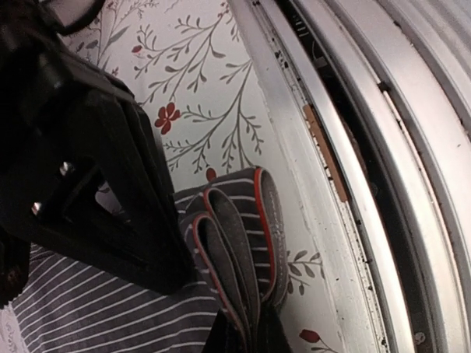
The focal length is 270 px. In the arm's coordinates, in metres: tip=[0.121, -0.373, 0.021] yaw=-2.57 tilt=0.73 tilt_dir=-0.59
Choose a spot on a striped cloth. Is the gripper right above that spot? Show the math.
Striped cloth: pixel (83, 316)
Spot straight below the gripper: (248, 316)
Gap right in the image ≈ -0.124 m
Gap up in the image ≈ -0.028 m
Image right, in the arm's axes = (cos(yaw), sin(yaw)) = (cos(-2.57), sin(-2.57)) = (-0.841, -0.541)
Image up, in the arm's axes = (-sin(yaw), cos(yaw)) = (0.541, -0.841)
Move = gap right × image right + gap up × image up = -0.124 × (-0.841, -0.541) + (-0.028) × (0.541, -0.841) = (0.089, 0.091) m
New position = tip + move = (0.121, -0.373) + (0.089, 0.091) = (0.210, -0.282) m
Length of the move = √(0.089² + 0.091²) = 0.127 m
Lined up (within 0.02 m)? 0.127 ≥ 0.02, so no
